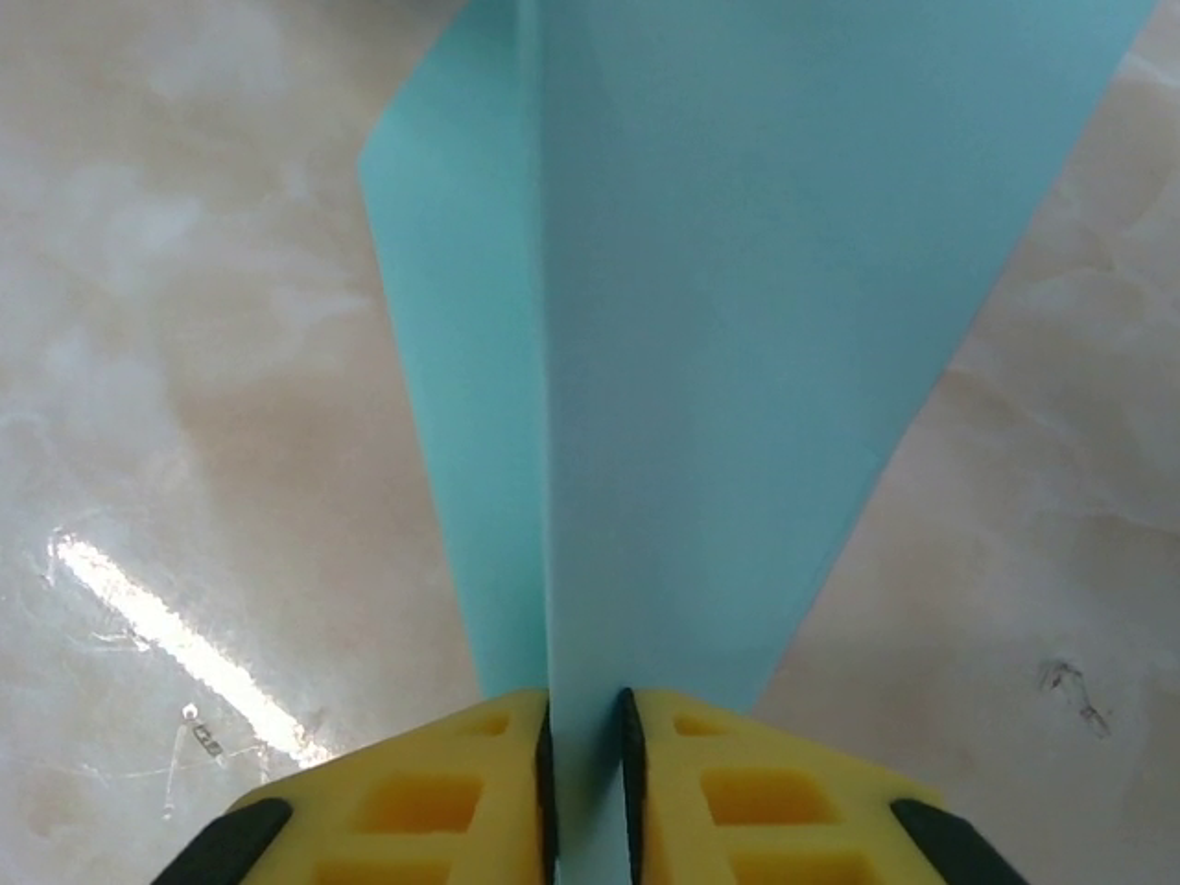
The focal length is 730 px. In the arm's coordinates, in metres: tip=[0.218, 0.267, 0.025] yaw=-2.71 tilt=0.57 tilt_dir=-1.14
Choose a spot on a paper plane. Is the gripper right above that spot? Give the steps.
Paper plane: pixel (740, 369)
Where the gripper would land: (595, 724)
Error right in the picture ≈ 0.023 m
Error up in the picture ≈ 0.050 m
Picture right, in the arm's axes = (cos(yaw), sin(yaw)) = (cos(-2.71), sin(-2.71)) = (-0.908, -0.418)
Picture up, in the arm's axes = (-sin(yaw), cos(yaw)) = (0.418, -0.908)
Move = error right × picture right + error up × picture up = 0.023 × (-0.908, -0.418) + 0.050 × (0.418, -0.908) = (0.000, -0.055) m
New position = tip + move = (0.218, 0.267) + (0.000, -0.055) = (0.218, 0.212) m
Distance to move = √(0.000² + (-0.055)²) = 0.055 m
Lined up (within 0.02 m)? 0.055 ≥ 0.02, so no
